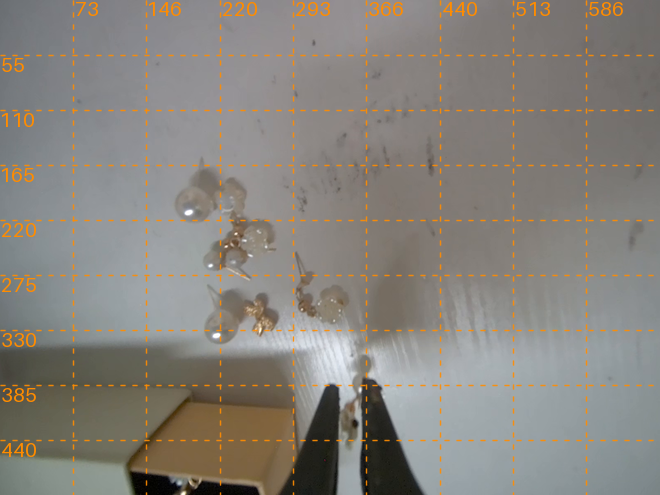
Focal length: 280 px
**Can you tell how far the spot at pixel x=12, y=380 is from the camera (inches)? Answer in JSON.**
{"answer_in": 6}

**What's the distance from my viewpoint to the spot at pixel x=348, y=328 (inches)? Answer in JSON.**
{"answer_in": 5}

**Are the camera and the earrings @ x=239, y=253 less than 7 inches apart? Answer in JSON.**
{"answer": true}

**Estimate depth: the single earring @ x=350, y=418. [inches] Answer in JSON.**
{"answer_in": 5}

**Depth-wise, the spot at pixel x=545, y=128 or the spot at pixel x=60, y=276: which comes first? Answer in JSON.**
{"answer": "spot at pixel x=545, y=128"}

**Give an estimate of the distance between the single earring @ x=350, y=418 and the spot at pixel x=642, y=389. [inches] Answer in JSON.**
{"answer_in": 5}

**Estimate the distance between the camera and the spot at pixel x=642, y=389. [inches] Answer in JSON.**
{"answer_in": 4}

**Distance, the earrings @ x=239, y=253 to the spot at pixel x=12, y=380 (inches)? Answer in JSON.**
{"answer_in": 6}

